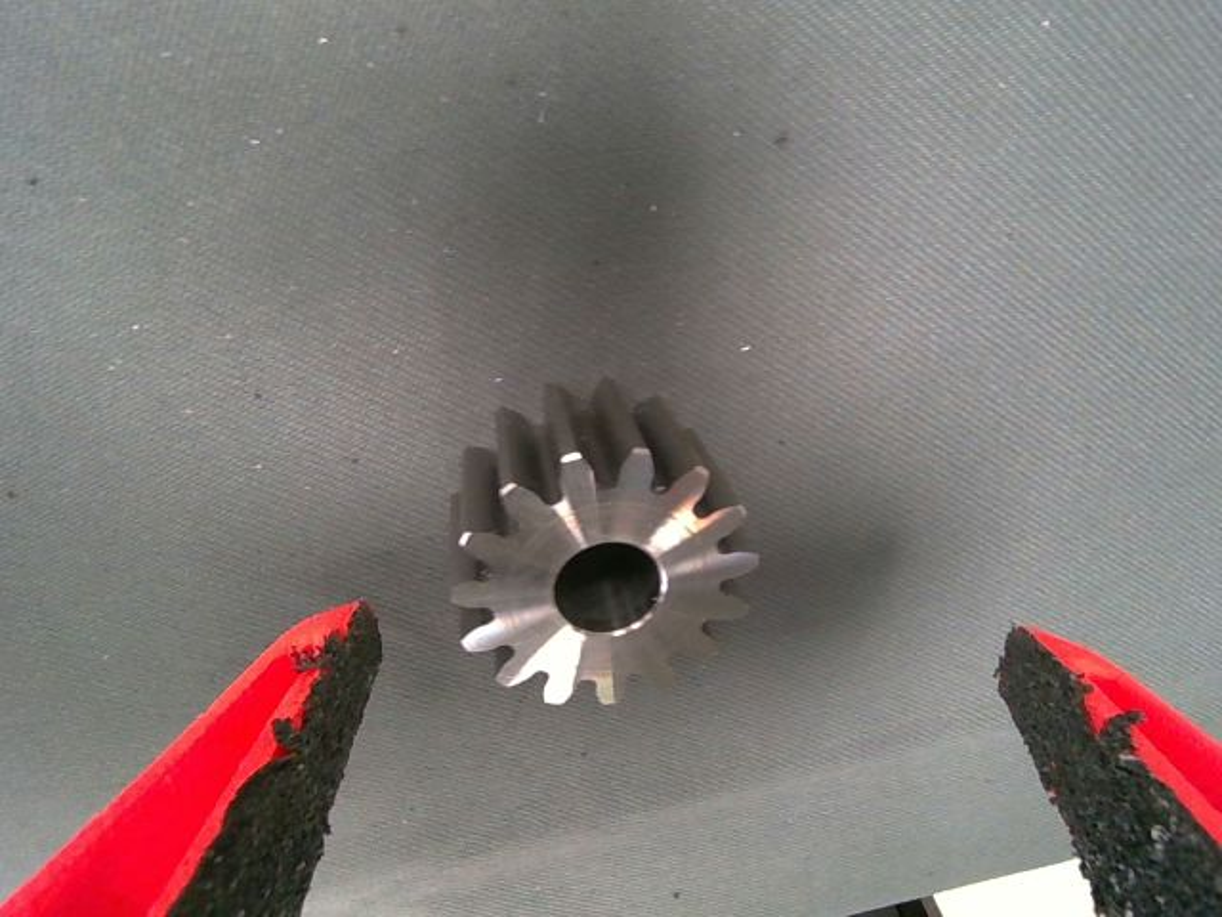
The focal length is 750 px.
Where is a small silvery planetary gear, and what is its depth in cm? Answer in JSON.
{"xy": [596, 520], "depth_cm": 9.3}
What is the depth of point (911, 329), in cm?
11.8
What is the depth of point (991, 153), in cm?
10.8
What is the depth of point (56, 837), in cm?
13.0
